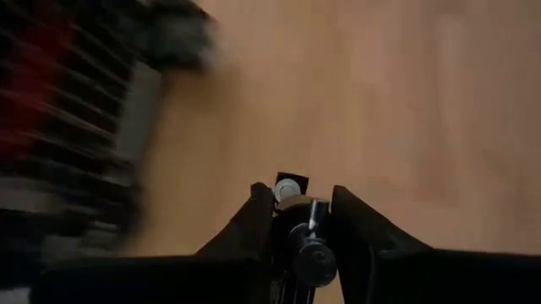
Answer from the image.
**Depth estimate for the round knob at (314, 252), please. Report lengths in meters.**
0.083 m.

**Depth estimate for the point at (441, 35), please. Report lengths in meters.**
0.415 m.

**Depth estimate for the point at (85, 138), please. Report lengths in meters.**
0.387 m.

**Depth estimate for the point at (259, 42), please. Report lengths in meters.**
0.505 m.

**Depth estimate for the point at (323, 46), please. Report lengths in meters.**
0.464 m.

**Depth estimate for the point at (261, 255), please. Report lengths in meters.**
0.068 m.

